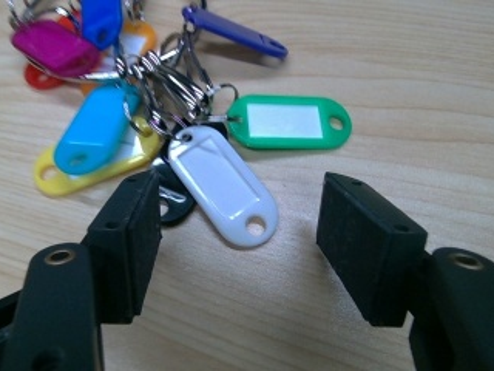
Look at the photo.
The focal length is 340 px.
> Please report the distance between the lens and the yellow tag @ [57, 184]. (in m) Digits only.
0.121
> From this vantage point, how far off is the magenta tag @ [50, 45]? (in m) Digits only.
0.139
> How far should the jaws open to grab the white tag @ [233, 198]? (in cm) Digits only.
2.1
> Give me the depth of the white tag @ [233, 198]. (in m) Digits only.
0.113
